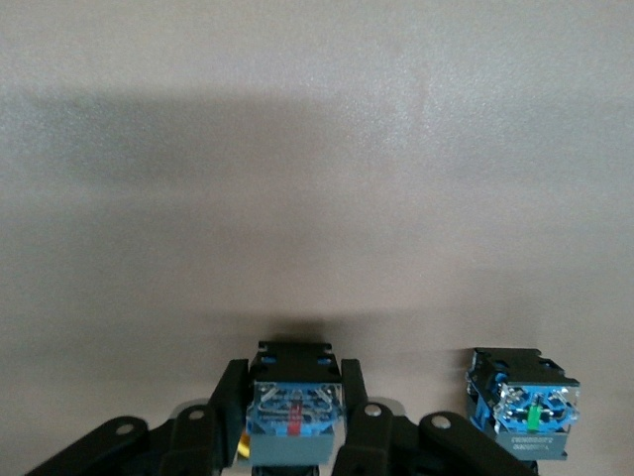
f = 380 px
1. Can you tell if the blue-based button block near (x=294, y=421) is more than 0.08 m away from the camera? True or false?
true
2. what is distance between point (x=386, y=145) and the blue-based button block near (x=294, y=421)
0.112 m
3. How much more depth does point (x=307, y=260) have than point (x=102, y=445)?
0.062 m
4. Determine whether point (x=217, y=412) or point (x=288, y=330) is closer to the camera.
point (x=217, y=412)
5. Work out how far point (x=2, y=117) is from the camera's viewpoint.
0.139 m
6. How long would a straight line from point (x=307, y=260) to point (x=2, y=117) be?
0.125 m
